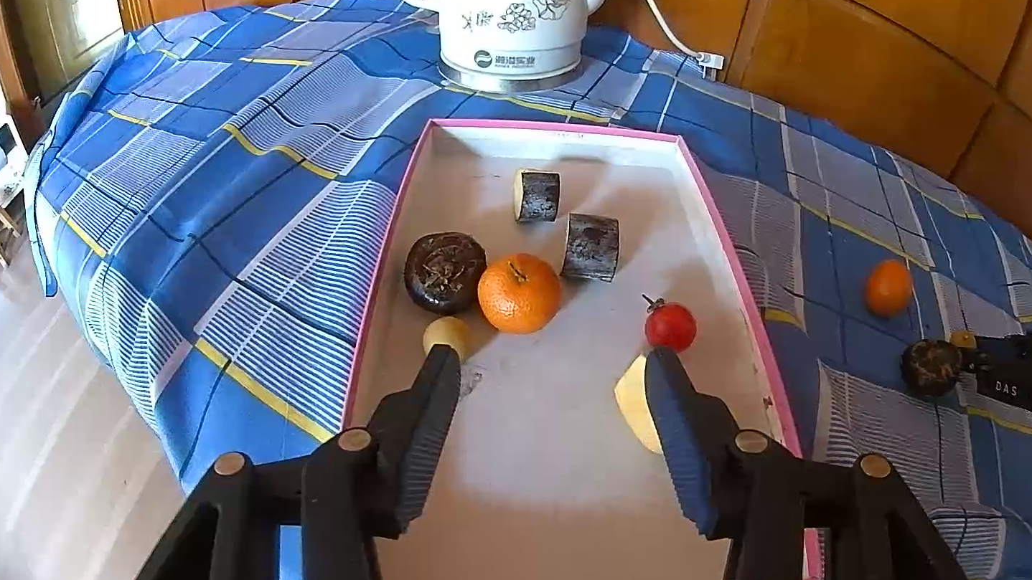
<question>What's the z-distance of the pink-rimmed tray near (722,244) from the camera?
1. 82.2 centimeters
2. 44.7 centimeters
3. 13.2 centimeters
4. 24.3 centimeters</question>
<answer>4. 24.3 centimeters</answer>
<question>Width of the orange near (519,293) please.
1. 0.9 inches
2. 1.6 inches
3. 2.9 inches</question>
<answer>2. 1.6 inches</answer>
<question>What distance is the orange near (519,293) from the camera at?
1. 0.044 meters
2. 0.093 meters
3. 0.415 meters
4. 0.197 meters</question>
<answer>4. 0.197 meters</answer>
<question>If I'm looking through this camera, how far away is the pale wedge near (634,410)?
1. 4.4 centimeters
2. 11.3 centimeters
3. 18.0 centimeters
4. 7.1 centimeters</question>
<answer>3. 18.0 centimeters</answer>
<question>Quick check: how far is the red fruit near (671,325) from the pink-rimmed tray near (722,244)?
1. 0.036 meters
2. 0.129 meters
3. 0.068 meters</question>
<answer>3. 0.068 meters</answer>
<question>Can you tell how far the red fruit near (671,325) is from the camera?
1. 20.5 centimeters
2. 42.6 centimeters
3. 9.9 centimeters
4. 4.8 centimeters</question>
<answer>1. 20.5 centimeters</answer>
